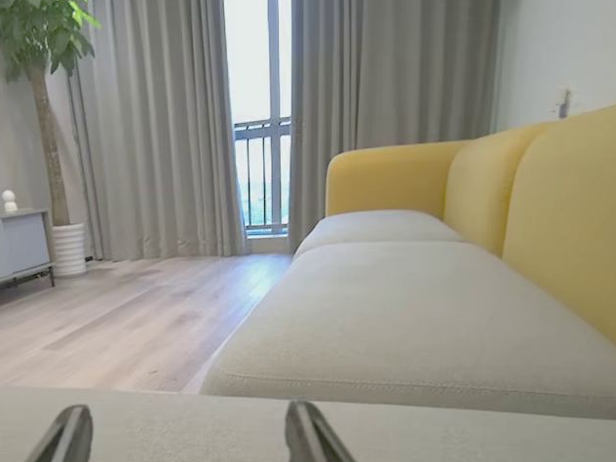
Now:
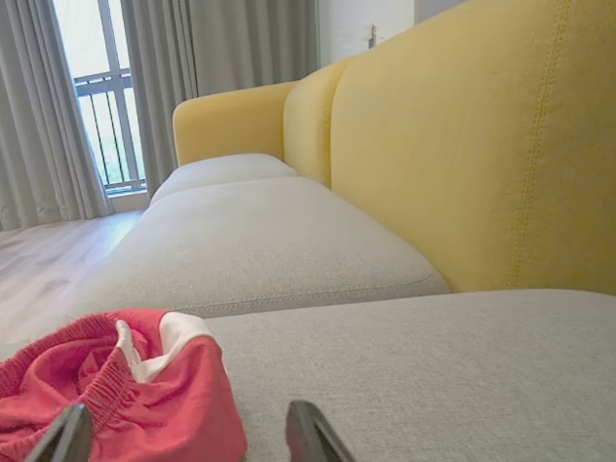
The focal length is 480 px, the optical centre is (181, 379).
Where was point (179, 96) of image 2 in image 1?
[337, 147]
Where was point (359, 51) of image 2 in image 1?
[551, 116]
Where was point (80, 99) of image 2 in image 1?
[237, 143]
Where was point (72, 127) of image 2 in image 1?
[225, 168]
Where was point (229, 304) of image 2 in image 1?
[396, 386]
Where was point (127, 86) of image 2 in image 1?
[284, 134]
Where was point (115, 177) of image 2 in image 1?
[258, 220]
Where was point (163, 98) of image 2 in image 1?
[319, 148]
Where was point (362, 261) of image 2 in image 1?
[560, 361]
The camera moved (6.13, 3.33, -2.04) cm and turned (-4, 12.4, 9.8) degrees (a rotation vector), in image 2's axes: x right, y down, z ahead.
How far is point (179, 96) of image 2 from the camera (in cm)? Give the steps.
Same point in image 1: (337, 147)
Lens distortion: small
With the camera's turn undone = (337, 147) rotated by (4, -12.4, -9.8) degrees = (188, 99)
Parallax in x = 188 - 179 = 9 px, too small to triangulate
Depth by eye ≈ 333.2 cm
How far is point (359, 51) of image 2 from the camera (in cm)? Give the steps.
Same point in image 1: (551, 116)
Lens distortion: too large to triangulate
Depth by eye ≈ 214.5 cm
